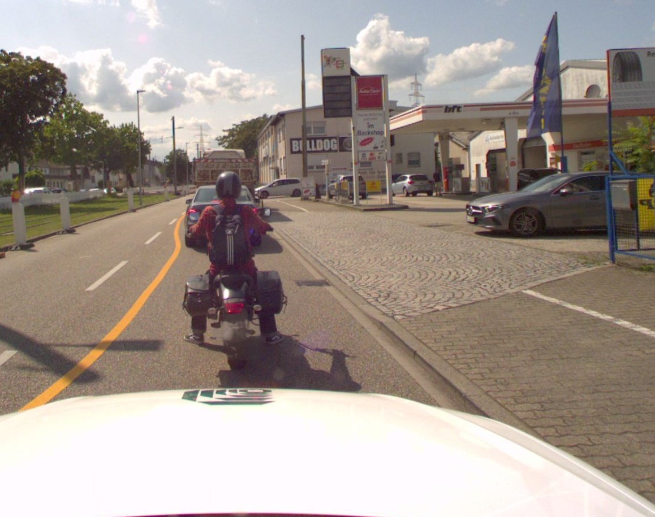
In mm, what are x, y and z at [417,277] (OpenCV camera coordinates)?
(1213, 240, 8527)

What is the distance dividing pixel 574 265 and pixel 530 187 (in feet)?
19.5

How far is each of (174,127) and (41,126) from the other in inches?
1049

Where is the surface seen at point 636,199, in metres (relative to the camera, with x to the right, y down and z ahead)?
(4.20, -0.90, 8.68)

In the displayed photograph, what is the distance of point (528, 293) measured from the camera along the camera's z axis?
7.27m

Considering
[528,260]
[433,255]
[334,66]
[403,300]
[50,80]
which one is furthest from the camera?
[50,80]

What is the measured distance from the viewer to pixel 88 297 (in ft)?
23.5

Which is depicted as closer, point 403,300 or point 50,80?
point 403,300

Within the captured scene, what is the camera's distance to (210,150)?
1072 inches

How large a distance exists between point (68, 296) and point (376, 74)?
21.5m

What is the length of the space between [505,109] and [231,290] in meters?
28.1

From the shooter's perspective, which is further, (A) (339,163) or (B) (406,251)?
(A) (339,163)

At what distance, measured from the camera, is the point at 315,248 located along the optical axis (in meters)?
12.2

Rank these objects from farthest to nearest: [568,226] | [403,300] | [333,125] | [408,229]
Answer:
[333,125] → [408,229] → [568,226] → [403,300]

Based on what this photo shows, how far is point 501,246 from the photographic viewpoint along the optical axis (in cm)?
1142

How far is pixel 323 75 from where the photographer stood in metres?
24.9

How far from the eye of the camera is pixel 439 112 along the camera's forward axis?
2928cm

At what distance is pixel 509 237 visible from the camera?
13113mm

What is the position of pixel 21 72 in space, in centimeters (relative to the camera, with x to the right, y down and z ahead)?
(-2252, -1335, 3556)

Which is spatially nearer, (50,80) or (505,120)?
(505,120)

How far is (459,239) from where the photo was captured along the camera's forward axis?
12.7m

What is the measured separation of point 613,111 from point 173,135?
63.2 m

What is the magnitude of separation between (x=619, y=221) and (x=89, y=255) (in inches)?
386
